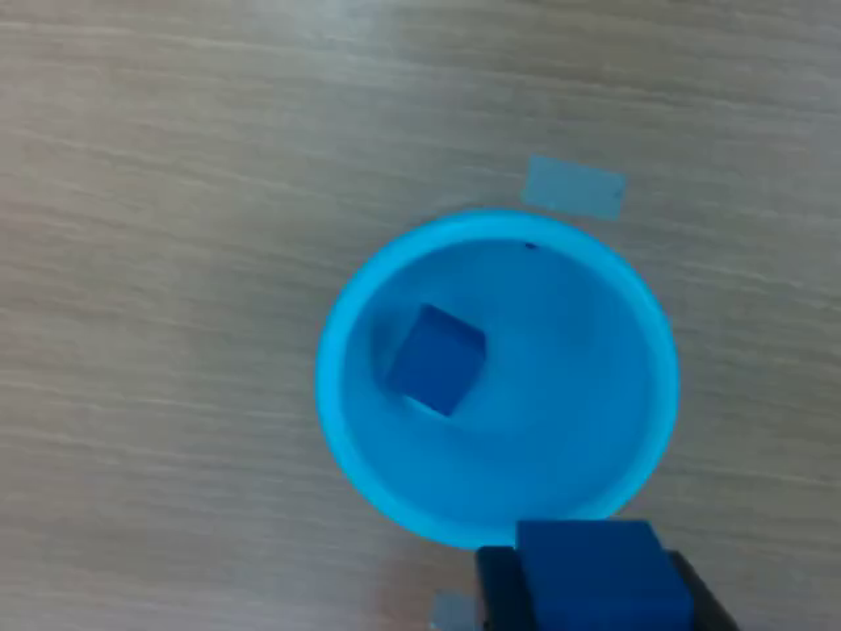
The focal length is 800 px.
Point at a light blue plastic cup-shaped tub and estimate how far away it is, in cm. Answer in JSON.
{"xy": [559, 433], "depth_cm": 27.9}
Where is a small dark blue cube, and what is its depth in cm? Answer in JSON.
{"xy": [439, 360], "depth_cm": 26.4}
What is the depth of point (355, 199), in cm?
28.4
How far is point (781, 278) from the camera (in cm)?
28.3
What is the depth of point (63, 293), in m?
0.301
